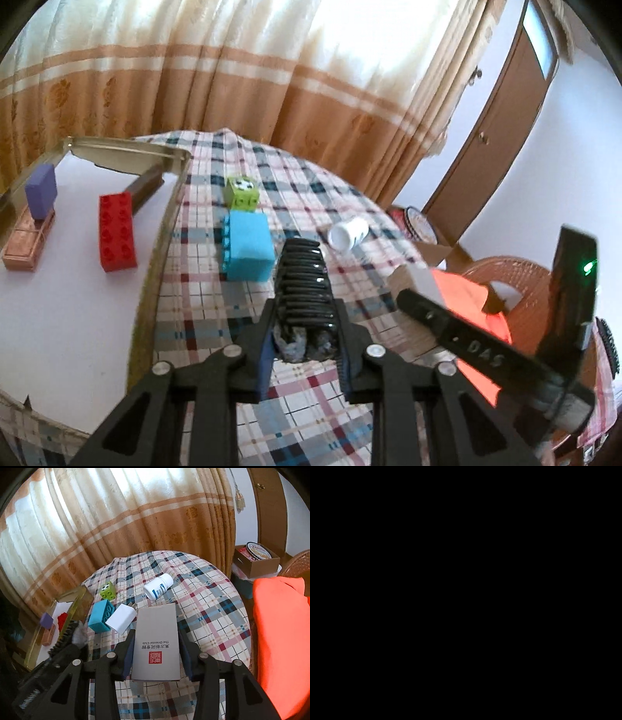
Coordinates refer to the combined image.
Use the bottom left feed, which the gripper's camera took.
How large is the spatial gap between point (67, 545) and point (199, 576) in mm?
740

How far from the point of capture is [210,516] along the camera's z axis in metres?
0.487

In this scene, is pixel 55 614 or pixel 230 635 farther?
pixel 55 614

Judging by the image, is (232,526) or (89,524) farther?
(232,526)

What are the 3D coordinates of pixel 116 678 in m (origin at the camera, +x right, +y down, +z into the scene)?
(-0.026, 0.049, 0.062)

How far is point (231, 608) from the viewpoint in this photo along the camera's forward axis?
0.510 ft

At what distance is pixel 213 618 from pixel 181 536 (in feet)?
2.049

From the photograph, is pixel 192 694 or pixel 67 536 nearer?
pixel 192 694

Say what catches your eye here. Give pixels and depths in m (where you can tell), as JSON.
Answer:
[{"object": "orange cloth", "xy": [279, 632]}, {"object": "cardboard box", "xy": [260, 565]}, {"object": "white adapter", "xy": [122, 619], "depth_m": 0.201}, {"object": "grey box", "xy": [157, 642], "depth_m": 0.098}]

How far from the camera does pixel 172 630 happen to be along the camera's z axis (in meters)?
0.103

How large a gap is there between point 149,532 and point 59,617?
1.790 ft

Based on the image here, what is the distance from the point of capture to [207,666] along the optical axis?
0.204 feet

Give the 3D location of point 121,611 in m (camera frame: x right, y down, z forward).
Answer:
(-0.064, 0.019, 0.214)

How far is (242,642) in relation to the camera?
0.118m

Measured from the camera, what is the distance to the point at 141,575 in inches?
12.52

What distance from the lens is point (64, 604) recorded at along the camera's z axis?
13.34 inches

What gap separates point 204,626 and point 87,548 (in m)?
0.668

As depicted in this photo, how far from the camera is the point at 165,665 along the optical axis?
83 mm
